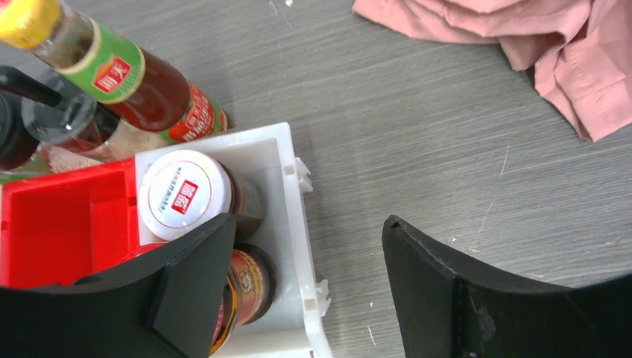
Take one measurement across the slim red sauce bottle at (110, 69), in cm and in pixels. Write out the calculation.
Physical span ≈ 3.9 cm
Endpoints: (93, 96), (129, 40)
Span in the image = √((129 - 93)² + (96 - 40)²) = 67 px
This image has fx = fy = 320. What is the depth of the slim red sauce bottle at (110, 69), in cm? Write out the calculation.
Depth = focal length × physical span / span in the image = 320 × 3.9 / 67 = 18.6 cm
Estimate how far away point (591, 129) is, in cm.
25.2
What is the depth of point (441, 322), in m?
0.082
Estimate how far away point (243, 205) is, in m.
0.238
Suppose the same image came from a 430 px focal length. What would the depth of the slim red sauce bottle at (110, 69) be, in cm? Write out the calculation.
Depth = focal length × physical span / span in the image = 430 × 3.9 / 67 = 25.0 cm
